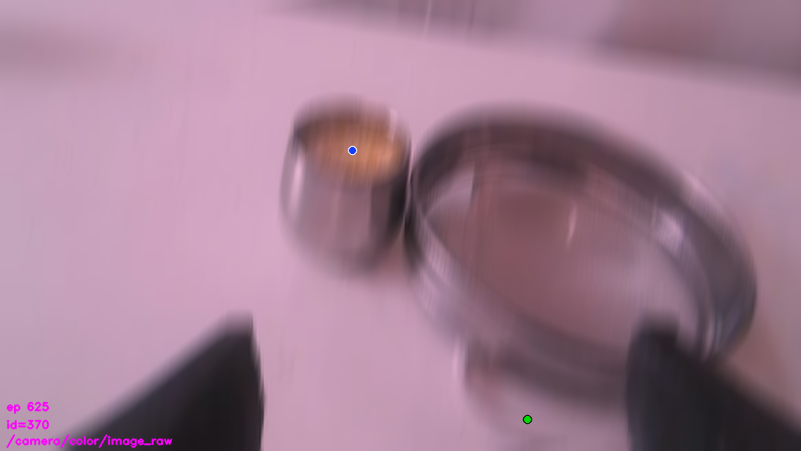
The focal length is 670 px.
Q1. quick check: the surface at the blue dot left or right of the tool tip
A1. left

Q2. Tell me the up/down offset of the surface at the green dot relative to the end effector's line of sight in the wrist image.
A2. 16.0 cm down

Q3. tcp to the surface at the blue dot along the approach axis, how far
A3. 28.6 cm

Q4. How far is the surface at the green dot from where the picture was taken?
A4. 34.8 cm

